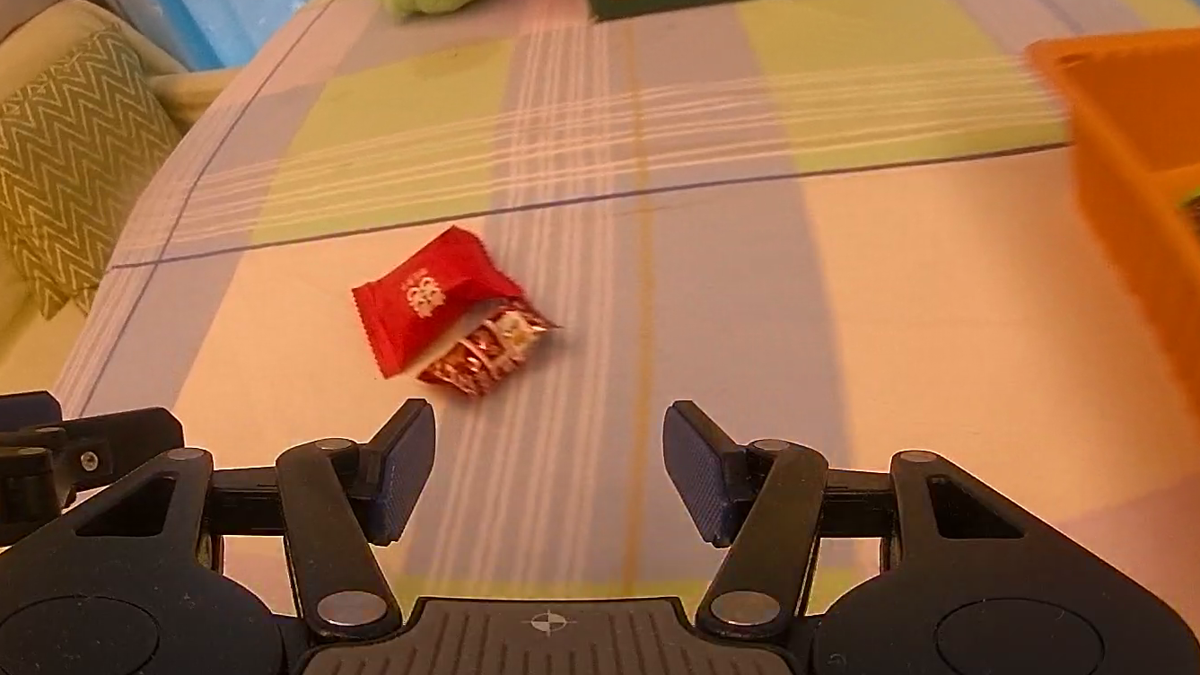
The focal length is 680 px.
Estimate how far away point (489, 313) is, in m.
0.275
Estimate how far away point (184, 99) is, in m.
1.095
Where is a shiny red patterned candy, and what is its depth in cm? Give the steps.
Position in the image: (416, 299)
Edges: (367, 335), (490, 258)
Apparent size = √((490 − 367)² + (335 − 258)²) = 145 px
Real size ≈ 6.1 cm
Depth = focal length × real size / apparent size = 680 × 6.1 / 145 = 28.6 cm
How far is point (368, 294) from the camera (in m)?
0.281
